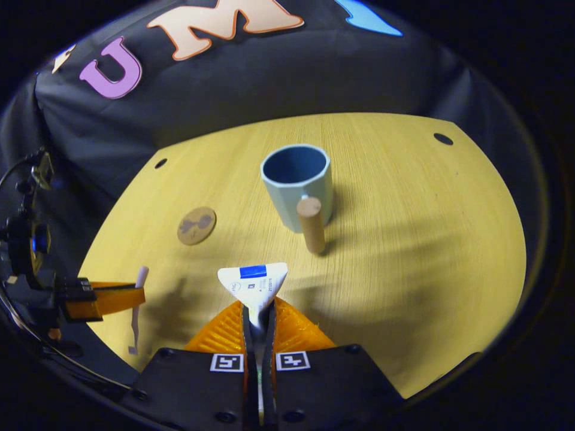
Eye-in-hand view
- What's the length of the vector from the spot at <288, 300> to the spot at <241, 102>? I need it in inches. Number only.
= 21.6
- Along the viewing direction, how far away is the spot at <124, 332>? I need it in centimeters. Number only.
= 18.4
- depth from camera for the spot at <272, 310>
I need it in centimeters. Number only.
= 11.2
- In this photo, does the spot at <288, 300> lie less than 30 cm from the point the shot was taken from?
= yes
